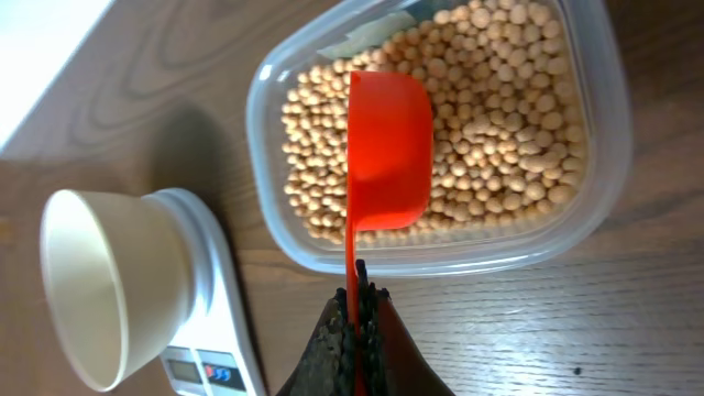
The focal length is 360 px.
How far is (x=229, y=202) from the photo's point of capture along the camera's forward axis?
0.328 m

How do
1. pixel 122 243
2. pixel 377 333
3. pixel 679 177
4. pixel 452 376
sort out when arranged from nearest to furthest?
1. pixel 377 333
2. pixel 679 177
3. pixel 452 376
4. pixel 122 243

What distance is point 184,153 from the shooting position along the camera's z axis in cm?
36.3

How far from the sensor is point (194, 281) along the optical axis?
11.99 inches

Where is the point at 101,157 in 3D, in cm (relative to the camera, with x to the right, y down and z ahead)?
(-33.5, -5.2, 48.1)

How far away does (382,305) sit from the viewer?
80mm

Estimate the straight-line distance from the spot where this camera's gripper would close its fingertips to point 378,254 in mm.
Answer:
72

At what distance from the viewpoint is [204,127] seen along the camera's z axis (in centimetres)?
33.8

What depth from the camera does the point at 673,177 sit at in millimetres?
151

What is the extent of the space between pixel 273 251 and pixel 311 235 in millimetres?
123

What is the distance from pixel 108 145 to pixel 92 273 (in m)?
0.187

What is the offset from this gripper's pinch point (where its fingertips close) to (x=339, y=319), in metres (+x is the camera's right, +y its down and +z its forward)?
(-0.002, -0.006, -0.010)

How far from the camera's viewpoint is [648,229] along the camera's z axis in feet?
0.518

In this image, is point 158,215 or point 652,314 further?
point 158,215

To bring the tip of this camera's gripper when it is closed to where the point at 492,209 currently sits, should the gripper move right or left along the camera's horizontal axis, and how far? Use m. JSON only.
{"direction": "right", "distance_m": 0.060}

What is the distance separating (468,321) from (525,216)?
3.81 inches

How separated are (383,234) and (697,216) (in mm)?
132

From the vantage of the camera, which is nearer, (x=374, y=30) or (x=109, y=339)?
(x=374, y=30)

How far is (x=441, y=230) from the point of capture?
16.1 centimetres

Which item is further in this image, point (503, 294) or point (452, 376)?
point (452, 376)

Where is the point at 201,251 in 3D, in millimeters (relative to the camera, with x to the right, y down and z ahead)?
(-128, 48, 310)

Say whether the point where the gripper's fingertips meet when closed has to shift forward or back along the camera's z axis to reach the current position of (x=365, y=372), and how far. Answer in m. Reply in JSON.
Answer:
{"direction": "back", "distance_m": 0.030}

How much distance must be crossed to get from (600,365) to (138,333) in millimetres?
289

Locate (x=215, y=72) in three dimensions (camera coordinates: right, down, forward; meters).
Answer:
(-0.120, -0.111, 0.320)

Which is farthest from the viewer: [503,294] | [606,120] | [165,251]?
[165,251]

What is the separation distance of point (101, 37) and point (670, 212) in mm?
572

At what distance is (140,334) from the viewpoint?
0.259 m
